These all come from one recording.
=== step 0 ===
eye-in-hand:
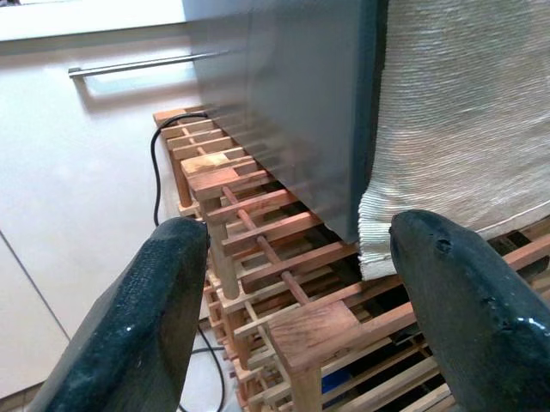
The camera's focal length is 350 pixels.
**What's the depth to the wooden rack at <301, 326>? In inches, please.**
8.6 in

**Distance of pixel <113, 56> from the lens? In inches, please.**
20.3 in

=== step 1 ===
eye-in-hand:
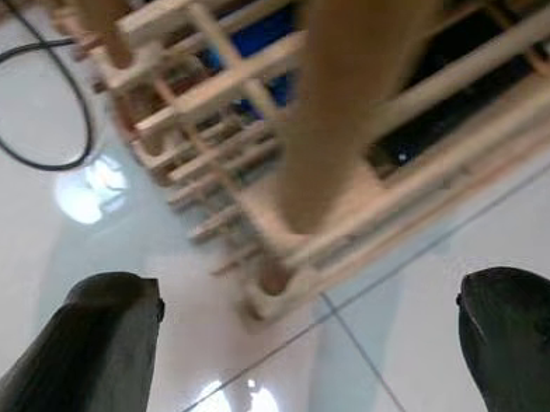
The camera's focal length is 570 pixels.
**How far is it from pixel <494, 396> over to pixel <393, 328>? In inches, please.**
24.6 in

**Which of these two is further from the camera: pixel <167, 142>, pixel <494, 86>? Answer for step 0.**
Pixel <167, 142>

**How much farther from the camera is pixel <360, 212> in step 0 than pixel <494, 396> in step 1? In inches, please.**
5.1 in

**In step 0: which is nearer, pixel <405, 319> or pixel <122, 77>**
Pixel <405, 319>

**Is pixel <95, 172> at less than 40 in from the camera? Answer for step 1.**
Yes

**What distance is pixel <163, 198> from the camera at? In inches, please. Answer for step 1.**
28.5 in

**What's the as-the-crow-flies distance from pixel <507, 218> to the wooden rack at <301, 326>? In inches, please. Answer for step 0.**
6.5 in

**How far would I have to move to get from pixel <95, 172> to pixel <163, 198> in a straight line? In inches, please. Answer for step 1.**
3.7 in

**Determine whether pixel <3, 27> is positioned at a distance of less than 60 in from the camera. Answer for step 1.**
Yes

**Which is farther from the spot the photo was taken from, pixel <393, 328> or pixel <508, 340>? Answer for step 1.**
Pixel <393, 328>

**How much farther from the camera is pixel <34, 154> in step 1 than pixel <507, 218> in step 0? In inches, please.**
19.3 in

